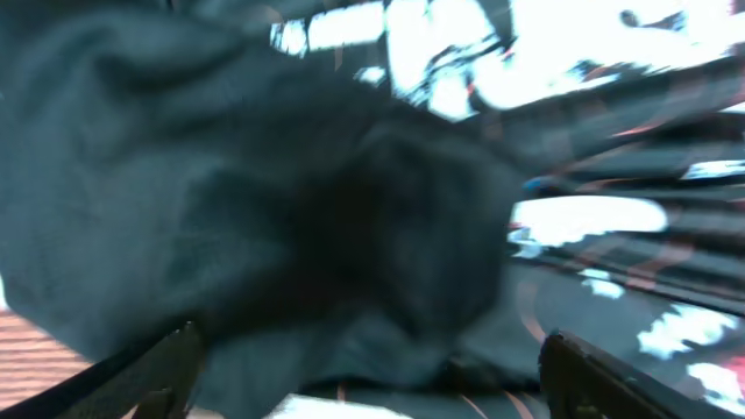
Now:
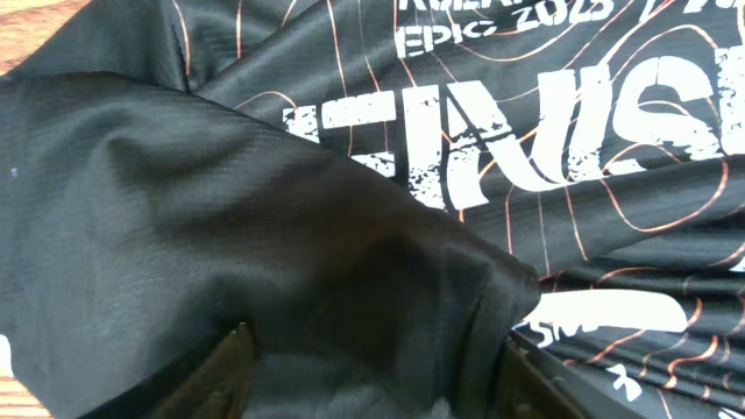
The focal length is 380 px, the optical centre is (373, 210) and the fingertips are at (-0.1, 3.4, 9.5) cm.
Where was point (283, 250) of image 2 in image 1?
[273, 155]
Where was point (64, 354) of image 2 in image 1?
[60, 278]
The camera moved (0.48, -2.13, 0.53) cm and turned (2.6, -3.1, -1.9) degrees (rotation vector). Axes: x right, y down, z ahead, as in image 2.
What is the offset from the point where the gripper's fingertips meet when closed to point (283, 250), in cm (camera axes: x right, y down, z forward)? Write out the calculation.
In image 1: (273, 155)
Lens distortion: small
With the camera's turn undone = (273, 155) rotated by (-2.6, 3.1, 1.9) degrees = (297, 170)
Disparity in y = 170 - 250 = -80 px
Pixels from centre = 170 - 210 = -40 px
Depth = (focal length × move down - pixels from centre × move ahead) / disparity = (380 × (-2.13) - (-40) × 0.53) / (-80) = (-809.4 - (-21.2)) / (-80) = -788.2 / (-80) = 9.9 cm
Right of the camera = (x - centre x) × depth / focal length = (283 - 373) × 9.9 / 380 = -2.3 cm
Down from the camera = (y - centre y) × depth / focal length = (250 - 210) × 9.9 / 380 = 1.0 cm
Offset = (right, down, depth) - fingertips = (-2.3, 1.0, 9.9) - (-0.1, 3.4, 9.5) = (-2.2, -2.4, 0.4) cm
Would the fingertips close on that exact spot? no
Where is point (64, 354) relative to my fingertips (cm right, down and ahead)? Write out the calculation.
In image 1: (60, 278)
Lens distortion: small
With the camera's turn undone = (60, 278) rotated by (-2.6, 3.1, 1.9) degrees = (88, 283)
Disparity in y = 283 - 354 = -71 px
Pixels from centre = 283 - 210 = 73 px
Depth = (focal length × move down - pixels from centre × move ahead) / disparity = (380 × (-2.13) - 73 × 0.53) / (-71) = (-809.4 - 38.69) / (-71) = -848.09 / (-71) = 11.9 cm
Right of the camera ≈ -9.8 cm
Down from the camera ≈ 4.6 cm
Offset = (right, down, depth) - fingertips = (-9.8, 4.6, 11.9) - (-0.1, 3.4, 9.5) = (-9.7, 1.2, 2.4) cm
Would the fingertips close on that exact spot? no
